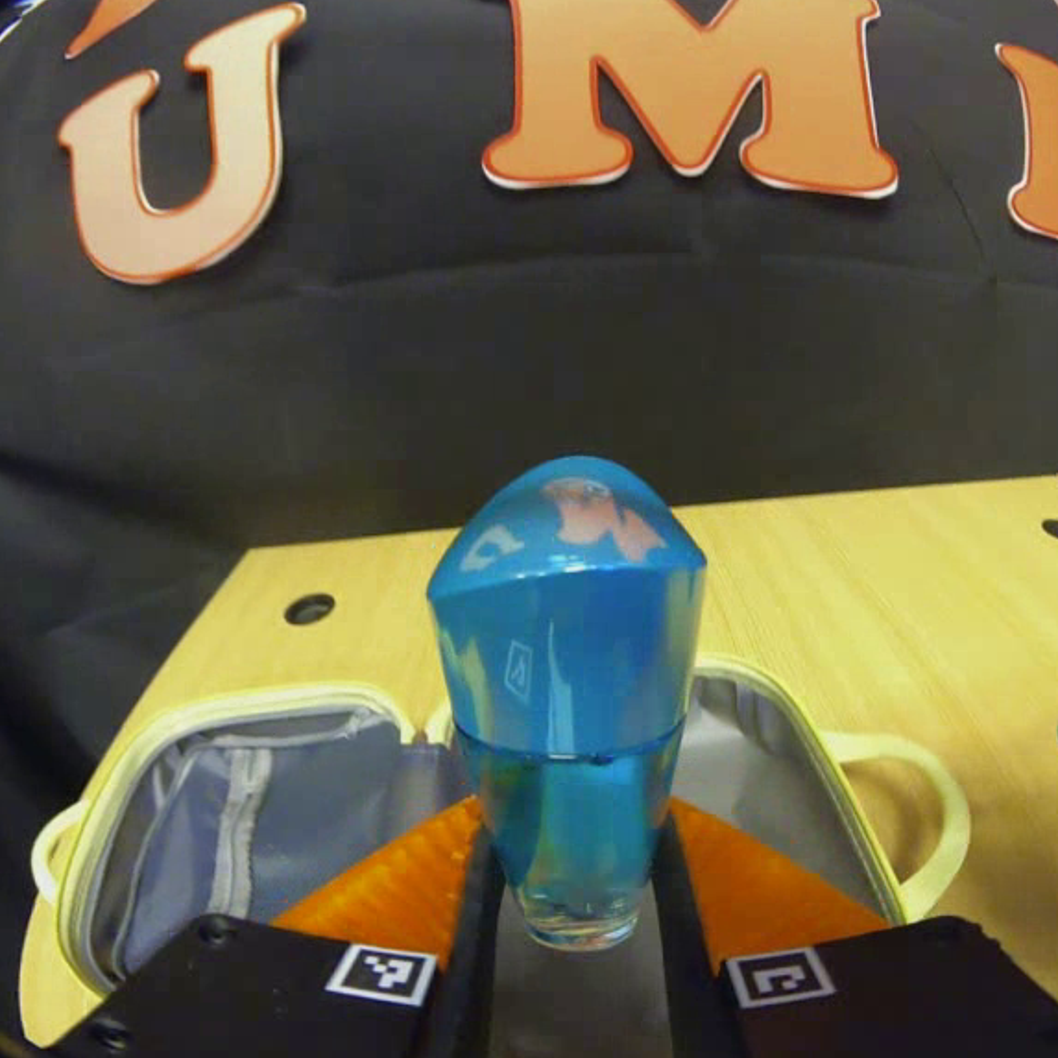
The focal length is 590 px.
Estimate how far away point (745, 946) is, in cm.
7.4
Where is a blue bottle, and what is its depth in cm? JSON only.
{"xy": [571, 573], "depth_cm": 7.7}
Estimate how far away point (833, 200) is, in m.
0.422
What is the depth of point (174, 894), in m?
0.249
